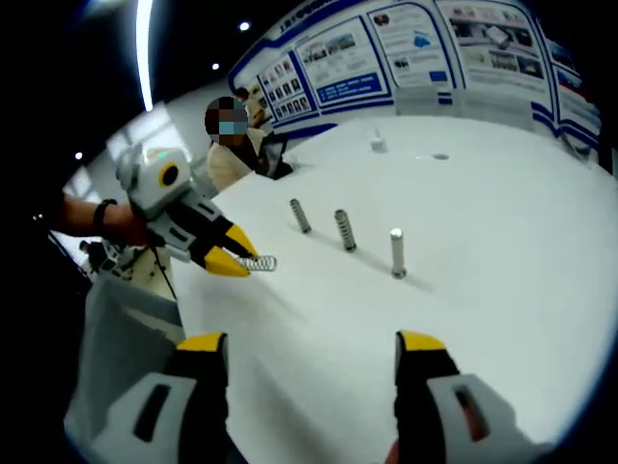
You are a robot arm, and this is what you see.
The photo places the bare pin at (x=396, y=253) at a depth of 18.2 centimeters.
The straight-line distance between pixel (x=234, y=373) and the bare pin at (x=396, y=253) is 21.0 centimeters.
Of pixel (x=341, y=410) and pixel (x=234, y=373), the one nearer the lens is pixel (x=341, y=410).
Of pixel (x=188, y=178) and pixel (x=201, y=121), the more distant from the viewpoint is pixel (x=201, y=121).
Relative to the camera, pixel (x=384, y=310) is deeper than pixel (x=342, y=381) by 3.9 centimeters.
